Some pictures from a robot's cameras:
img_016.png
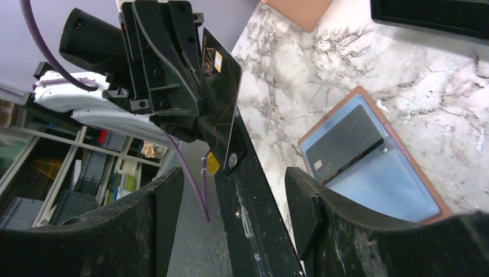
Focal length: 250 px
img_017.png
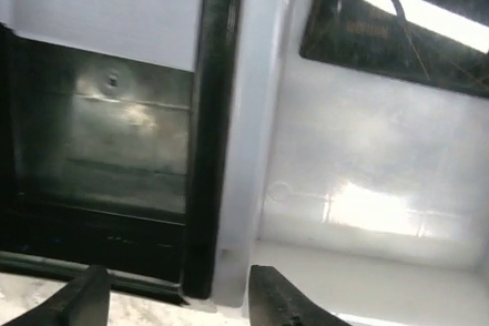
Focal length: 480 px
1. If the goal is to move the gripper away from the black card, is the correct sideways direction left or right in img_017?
left
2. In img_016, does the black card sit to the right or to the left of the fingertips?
right
